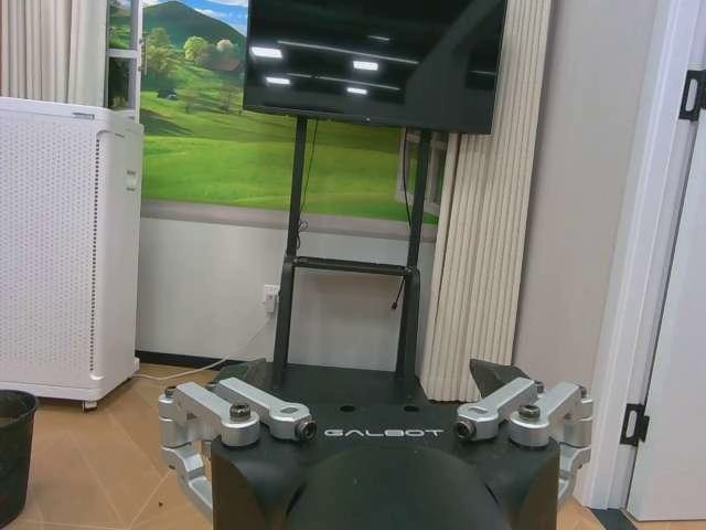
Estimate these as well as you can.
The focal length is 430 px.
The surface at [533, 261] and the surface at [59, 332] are 1.81 metres apart.
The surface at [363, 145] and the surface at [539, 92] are 0.74 metres apart.
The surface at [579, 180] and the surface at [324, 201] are 1.02 metres apart.
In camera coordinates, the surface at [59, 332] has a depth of 1.49 metres.
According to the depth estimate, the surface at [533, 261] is 1.78 metres from the camera.
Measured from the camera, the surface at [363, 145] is 1.90 metres away.
